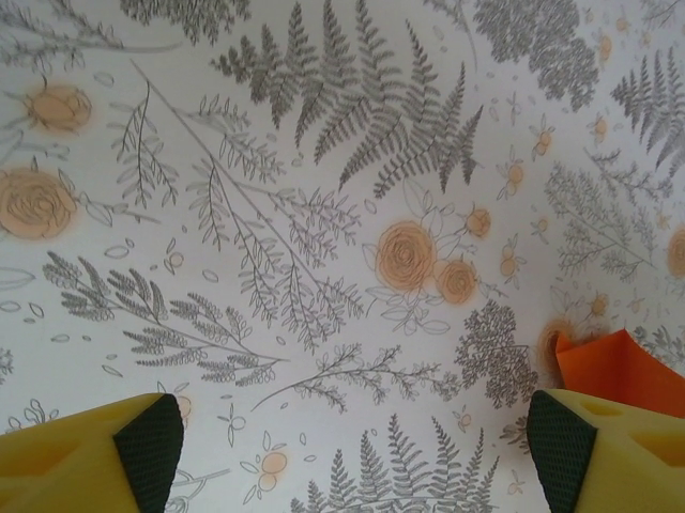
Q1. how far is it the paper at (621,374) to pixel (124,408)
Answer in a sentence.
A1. It comes to 13.5 inches.

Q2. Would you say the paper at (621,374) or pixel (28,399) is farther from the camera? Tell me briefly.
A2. The paper at (621,374), I'd say.

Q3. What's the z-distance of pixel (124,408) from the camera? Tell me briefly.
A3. Somewhere near 3.2 inches.

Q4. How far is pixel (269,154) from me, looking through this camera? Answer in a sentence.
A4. It's about 7.9 inches away.

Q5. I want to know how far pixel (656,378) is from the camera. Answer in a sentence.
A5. I'd estimate 11.1 inches.

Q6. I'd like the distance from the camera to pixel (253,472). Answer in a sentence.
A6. It's 8.1 inches away.

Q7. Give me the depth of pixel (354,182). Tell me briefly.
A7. Roughly 8.7 inches.

